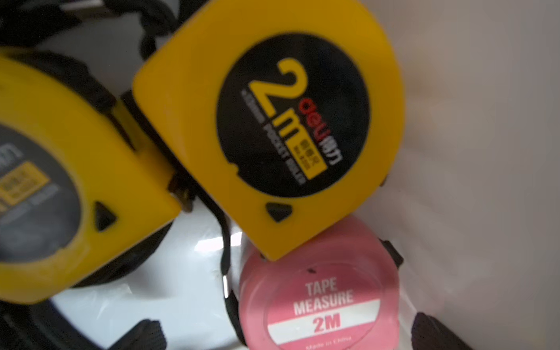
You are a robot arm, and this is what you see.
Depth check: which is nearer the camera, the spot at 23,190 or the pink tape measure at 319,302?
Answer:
the spot at 23,190
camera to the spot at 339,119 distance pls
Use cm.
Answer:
6.2 centimetres
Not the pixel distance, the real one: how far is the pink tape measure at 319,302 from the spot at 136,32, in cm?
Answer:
9.4 centimetres
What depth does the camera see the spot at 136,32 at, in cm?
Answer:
7.4 centimetres
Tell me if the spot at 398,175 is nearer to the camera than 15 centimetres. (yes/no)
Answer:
yes
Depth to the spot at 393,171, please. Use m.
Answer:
0.102 metres
